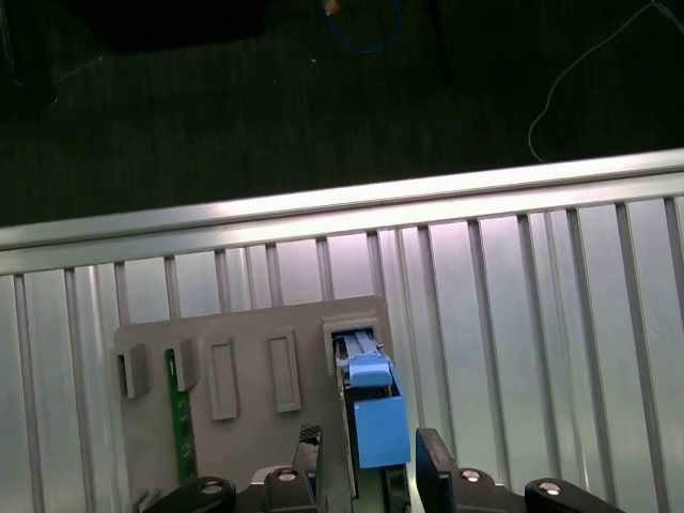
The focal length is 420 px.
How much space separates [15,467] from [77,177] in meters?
0.999

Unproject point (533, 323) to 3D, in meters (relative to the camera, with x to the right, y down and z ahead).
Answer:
(0.150, 0.048, 0.329)

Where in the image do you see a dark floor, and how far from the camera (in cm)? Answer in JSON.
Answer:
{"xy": [320, 97], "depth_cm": 113.5}

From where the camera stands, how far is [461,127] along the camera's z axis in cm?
114.8

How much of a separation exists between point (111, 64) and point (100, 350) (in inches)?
42.86

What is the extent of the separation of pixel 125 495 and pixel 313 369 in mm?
175

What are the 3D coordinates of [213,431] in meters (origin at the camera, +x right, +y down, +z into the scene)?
(-0.095, 0.125, 0.311)

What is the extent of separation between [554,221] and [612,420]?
0.161 meters

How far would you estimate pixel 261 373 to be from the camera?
1.021 feet

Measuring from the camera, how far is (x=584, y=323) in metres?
0.329

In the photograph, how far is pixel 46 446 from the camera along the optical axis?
12.51 inches

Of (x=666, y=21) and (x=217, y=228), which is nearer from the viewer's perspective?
(x=217, y=228)

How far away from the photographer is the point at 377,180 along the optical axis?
1136 millimetres

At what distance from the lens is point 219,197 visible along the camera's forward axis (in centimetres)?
112.1

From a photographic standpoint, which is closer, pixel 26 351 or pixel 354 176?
pixel 26 351

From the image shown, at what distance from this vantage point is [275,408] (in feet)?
1.018

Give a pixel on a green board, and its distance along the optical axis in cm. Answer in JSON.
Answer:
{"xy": [179, 426], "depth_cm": 29.2}

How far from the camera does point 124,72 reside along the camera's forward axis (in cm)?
112.2
